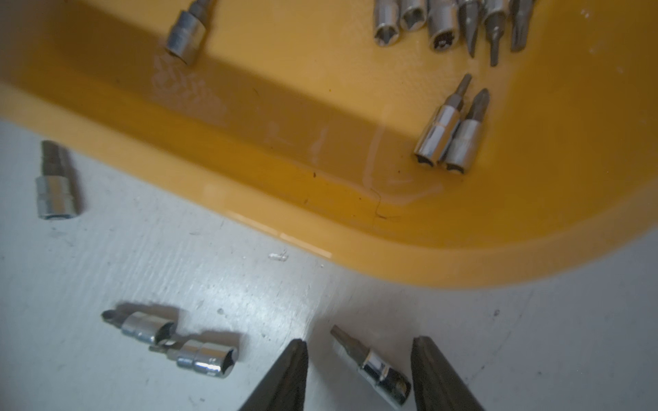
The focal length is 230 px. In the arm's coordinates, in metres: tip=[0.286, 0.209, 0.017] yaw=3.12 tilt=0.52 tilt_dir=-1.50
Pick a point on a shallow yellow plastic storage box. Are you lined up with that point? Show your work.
Shallow yellow plastic storage box: pixel (277, 132)
Going straight down, the gripper lands at: (349, 340)
Offset right in the image: about -0.033 m
Offset up in the image: about 0.084 m
Image right, in the arm's axes = (cos(yaw), sin(yaw)) = (cos(3.12), sin(3.12)) = (-1.000, 0.022)
Image up, in the arm's axes = (-sin(yaw), cos(yaw)) = (-0.022, -1.000)
Move = offset right * image right + offset up * image up = -0.033 * (-1.000, 0.022) + 0.084 * (-0.022, -1.000) = (0.031, -0.085) m
Goal = tip + move = (0.286, 0.209) + (0.031, -0.085) = (0.317, 0.124) m
Distance to move = sqrt(0.031^2 + (-0.085)^2) = 0.090 m
Lined up (within 0.02 m)? 0.090 >= 0.02, so no
